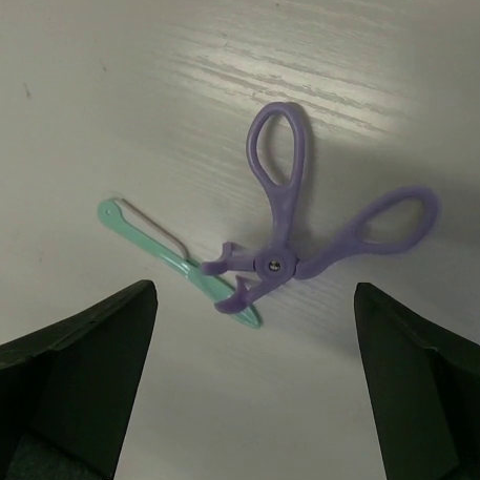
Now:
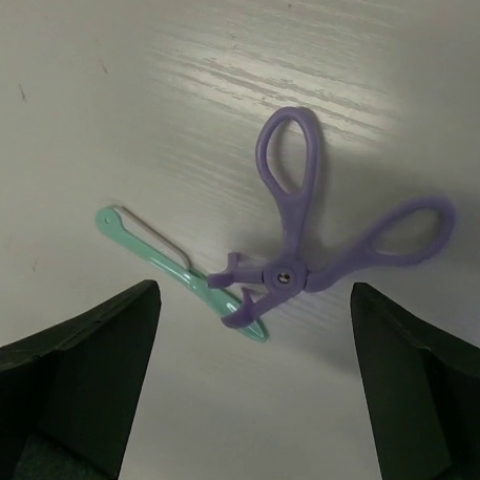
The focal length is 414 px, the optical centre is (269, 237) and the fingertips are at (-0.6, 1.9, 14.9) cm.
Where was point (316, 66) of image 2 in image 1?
[303, 62]
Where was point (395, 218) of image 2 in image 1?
[380, 208]
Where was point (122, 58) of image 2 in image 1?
[121, 56]
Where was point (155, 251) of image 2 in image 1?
[155, 242]
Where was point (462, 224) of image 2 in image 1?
[445, 213]
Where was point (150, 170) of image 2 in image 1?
[148, 164]
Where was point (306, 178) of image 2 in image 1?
[294, 170]
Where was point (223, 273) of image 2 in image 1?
[216, 261]
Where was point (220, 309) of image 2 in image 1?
[214, 295]
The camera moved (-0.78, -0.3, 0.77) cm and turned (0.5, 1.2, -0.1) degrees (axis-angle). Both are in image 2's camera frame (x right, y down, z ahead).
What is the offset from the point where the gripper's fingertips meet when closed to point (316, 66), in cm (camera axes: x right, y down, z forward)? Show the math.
Match in image 1: (303, 62)
Lens distortion: small
Corrected for the turn = (303, 62) rotated by (-0.5, -1.2, 0.1) degrees = (294, 67)
Shift in x = 294 - 316 = -22 px
Pixels from centre = 294 - 269 = 25 px
Depth = (focal length · move right - pixels from centre · move ahead) / shift = (414 · (-0.78) - 25 · 0.77) / (-22) = (-322.92 - 19.25) / (-22) = -342.17 / (-22) = 15.6 cm
Right of the camera = (x - centre x) · depth / focal length = (316 - 269) · 15.6 / 414 = 1.8 cm
Down from the camera = (y - centre y) · depth / focal length = (66 - 237) · 15.6 / 414 = -6.4 cm
From the fingertips = (right, down, depth) - fingertips = (1.8, -6.4, 15.6) - (-0.6, 1.9, 14.9) = (2.4, -8.3, 0.7) cm
Between the fingers? no
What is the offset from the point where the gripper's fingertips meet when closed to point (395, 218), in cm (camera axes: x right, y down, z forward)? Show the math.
Match in image 1: (380, 208)
Lens distortion: small
Corrected for the turn = (380, 208) rotated by (-0.5, -1.2, 0.1) degrees = (371, 212)
Shift in x = 371 - 395 = -24 px
Pixels from centre = 371 - 269 = 102 px
Depth = (focal length · move right - pixels from centre · move ahead) / shift = (414 · (-0.78) - 102 · 0.77) / (-24) = (-322.92 - 78.54) / (-24) = -401.46 / (-24) = 16.7 cm
Right of the camera = (x - centre x) · depth / focal length = (395 - 269) · 16.7 / 414 = 5.1 cm
Down from the camera = (y - centre y) · depth / focal length = (218 - 237) · 16.7 / 414 = -0.8 cm
From the fingertips = (right, down, depth) - fingertips = (5.1, -0.8, 16.7) - (-0.6, 1.9, 14.9) = (5.7, -2.7, 1.8) cm
Between the fingers? no
